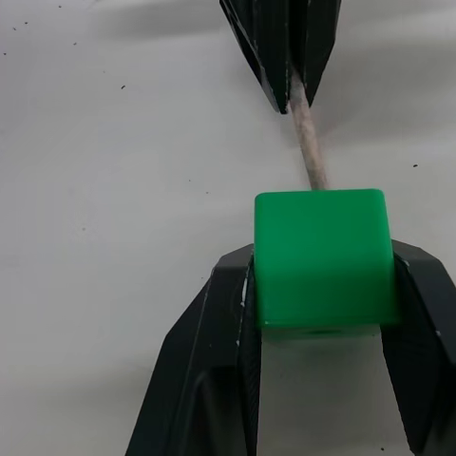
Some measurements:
Operator: So how far away from us is the dark green block @ (323, 256) in this picture (inches)? Return JSON.
Robot: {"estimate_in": 2.9}
Operator: The dark green block @ (323, 256) width (inches)? Return JSON.
Robot: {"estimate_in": 1.1}
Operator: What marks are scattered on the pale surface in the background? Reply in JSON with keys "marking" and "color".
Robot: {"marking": "small specks", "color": "dark"}
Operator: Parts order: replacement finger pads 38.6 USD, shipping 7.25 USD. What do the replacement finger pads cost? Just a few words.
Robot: 38.6 USD
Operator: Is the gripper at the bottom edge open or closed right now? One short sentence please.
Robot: Its fingers are spread apart and closed onto the sides of the green block.
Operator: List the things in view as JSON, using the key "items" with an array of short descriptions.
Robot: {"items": ["green block", "thin light-brown stick", "black gripper fingers at the bottom", "black pointed jaws at the top", "pale speckled surface"]}
